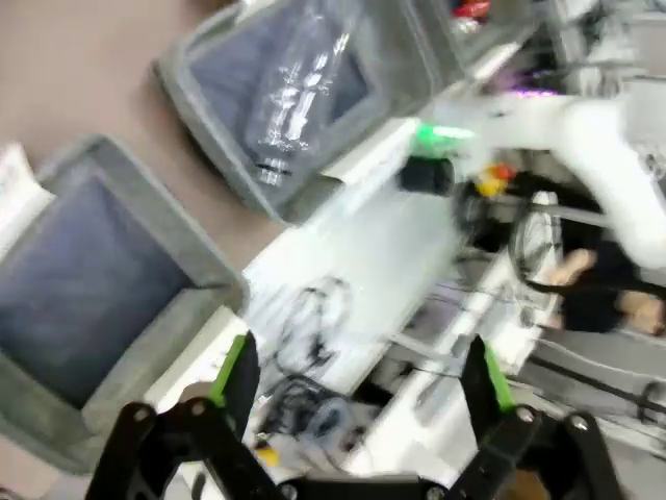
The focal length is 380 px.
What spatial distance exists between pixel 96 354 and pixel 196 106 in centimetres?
30.2

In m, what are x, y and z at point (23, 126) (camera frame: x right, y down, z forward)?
(-0.280, -0.122, 0.255)

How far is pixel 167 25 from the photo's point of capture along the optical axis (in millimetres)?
335

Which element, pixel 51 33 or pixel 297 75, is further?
pixel 297 75

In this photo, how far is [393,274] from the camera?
0.76 meters

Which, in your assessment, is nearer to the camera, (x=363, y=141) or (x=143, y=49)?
(x=143, y=49)

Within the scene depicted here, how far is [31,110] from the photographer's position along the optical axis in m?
0.26

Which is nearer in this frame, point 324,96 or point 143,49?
point 143,49

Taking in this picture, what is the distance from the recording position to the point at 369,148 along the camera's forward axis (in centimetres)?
44.6

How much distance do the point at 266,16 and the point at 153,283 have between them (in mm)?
348

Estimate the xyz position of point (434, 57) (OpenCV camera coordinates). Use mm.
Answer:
(152, -277, 458)

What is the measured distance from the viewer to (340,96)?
1.537 ft

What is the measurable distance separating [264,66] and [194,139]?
4.85 inches

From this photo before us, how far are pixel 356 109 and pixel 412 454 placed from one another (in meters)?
0.90

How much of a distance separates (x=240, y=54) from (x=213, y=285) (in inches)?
10.59

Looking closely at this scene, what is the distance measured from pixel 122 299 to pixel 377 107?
416 millimetres

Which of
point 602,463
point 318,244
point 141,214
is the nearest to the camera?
point 602,463

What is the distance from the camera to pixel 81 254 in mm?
351

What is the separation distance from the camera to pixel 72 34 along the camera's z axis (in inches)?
10.46

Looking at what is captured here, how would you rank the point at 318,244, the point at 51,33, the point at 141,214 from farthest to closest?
the point at 318,244 → the point at 141,214 → the point at 51,33

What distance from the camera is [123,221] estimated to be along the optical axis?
1.242 feet

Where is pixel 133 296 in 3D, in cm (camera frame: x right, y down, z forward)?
(-22.2, 4.4, 40.1)

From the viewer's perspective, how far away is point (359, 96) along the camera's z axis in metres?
0.48
